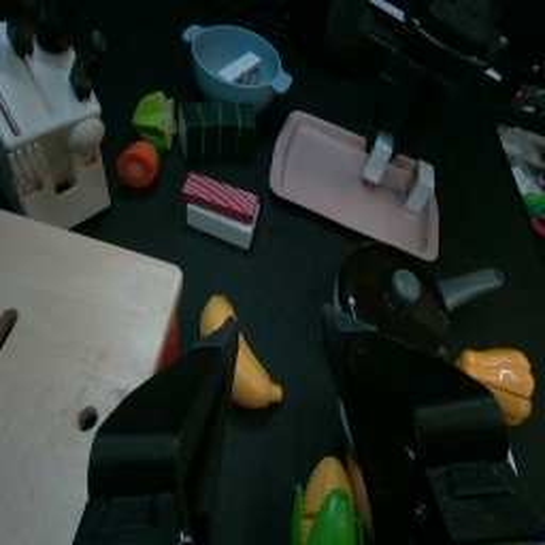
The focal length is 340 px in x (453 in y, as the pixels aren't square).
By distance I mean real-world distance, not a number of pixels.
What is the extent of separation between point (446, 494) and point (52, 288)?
0.227 metres

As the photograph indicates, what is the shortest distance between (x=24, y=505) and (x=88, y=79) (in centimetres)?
23.6

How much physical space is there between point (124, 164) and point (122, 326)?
20.5 centimetres

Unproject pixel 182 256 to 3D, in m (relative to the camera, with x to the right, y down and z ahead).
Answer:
(-0.096, -0.014, 0.349)

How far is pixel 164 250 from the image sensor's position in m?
0.347

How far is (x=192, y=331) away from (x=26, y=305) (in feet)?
0.445

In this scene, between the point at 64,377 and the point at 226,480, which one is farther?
the point at 226,480

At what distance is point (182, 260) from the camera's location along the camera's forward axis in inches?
13.60

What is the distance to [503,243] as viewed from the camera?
476 mm

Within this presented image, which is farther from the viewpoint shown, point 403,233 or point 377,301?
point 403,233

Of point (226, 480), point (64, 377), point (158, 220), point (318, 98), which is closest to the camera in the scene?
point (64, 377)

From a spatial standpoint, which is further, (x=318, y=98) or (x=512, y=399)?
(x=318, y=98)

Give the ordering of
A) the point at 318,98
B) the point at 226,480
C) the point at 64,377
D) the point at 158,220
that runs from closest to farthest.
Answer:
1. the point at 64,377
2. the point at 226,480
3. the point at 158,220
4. the point at 318,98

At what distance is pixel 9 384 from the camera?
0.573 feet

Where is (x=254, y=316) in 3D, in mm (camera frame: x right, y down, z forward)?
(-19, 31, 333)

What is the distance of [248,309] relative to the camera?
335 millimetres

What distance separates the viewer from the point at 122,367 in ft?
0.631

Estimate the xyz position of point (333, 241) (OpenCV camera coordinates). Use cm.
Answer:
(7.2, -3.0, 40.4)

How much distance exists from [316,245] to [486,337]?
0.699 feet

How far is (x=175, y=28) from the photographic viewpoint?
558 millimetres

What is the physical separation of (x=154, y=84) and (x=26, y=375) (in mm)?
389

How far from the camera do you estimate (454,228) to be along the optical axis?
46.9cm

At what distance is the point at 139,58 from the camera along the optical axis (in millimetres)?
499
